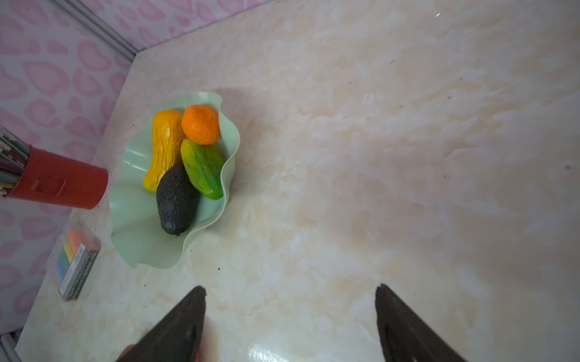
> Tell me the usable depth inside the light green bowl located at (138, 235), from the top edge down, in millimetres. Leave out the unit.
57
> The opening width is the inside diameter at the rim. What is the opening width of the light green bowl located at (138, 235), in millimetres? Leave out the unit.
208
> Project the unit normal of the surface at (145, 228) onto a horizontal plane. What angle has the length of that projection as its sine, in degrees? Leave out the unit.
61
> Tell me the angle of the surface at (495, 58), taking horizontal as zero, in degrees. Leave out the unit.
0
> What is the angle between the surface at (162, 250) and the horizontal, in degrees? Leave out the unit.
56
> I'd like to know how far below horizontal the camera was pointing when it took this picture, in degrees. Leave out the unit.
60
